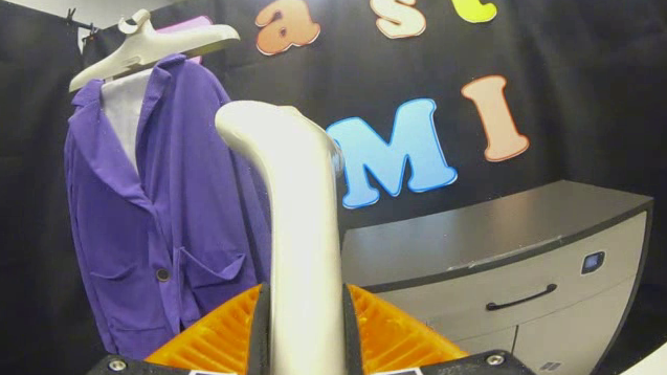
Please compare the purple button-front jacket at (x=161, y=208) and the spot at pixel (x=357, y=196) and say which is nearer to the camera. The purple button-front jacket at (x=161, y=208).
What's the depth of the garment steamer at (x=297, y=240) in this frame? About 5.3 inches.
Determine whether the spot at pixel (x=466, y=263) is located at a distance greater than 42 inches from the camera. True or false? False.
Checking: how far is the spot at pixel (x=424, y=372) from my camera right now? About 3.0 inches.
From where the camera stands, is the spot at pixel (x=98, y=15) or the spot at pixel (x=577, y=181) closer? The spot at pixel (x=577, y=181).
